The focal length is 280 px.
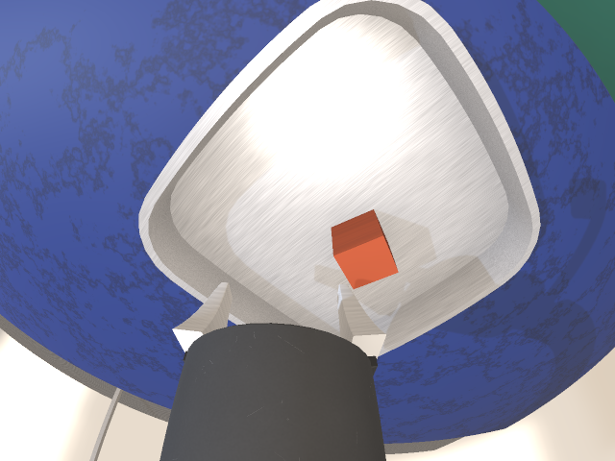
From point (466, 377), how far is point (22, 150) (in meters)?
0.561

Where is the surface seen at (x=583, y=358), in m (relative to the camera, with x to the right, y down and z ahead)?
(0.600, 0.279, 0.336)

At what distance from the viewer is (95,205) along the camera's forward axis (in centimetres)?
16.8

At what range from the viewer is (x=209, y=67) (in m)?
0.122

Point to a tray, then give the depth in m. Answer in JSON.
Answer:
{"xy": [339, 160], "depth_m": 0.147}

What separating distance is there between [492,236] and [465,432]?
680 millimetres

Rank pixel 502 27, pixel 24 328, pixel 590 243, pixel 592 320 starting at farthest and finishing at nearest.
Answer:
pixel 24 328 > pixel 592 320 > pixel 590 243 > pixel 502 27

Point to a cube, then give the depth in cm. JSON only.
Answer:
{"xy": [362, 250], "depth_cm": 14.4}

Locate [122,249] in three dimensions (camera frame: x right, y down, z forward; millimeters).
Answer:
(-151, 15, 190)

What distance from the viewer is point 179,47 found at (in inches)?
4.52

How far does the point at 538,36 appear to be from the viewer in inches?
3.77

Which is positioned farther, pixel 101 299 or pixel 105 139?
pixel 101 299

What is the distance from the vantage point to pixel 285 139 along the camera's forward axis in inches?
5.57

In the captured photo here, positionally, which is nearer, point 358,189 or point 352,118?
point 352,118

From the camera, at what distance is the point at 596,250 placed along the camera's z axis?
180mm

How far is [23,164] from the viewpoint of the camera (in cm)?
14.6

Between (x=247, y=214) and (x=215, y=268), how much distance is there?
0.051 metres

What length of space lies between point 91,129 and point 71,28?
0.247ft

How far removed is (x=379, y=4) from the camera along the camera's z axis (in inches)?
3.26
